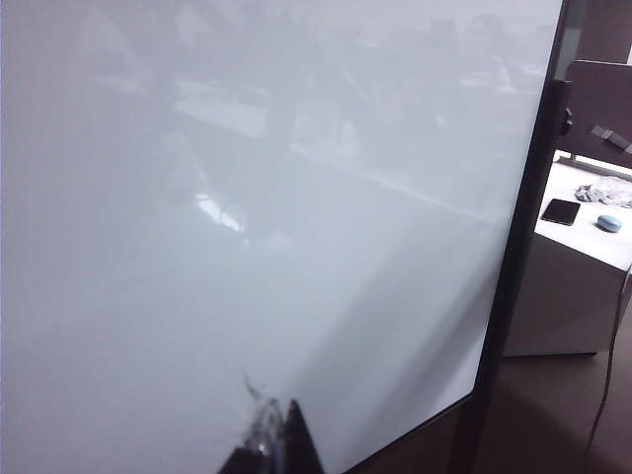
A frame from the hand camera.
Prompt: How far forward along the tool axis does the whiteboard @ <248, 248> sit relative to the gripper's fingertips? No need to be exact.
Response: About 0.24 meters.

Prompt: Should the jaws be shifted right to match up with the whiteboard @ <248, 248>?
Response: no

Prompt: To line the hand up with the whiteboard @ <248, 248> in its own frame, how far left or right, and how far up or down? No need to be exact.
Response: 0.05 meters left, 0.10 meters down.

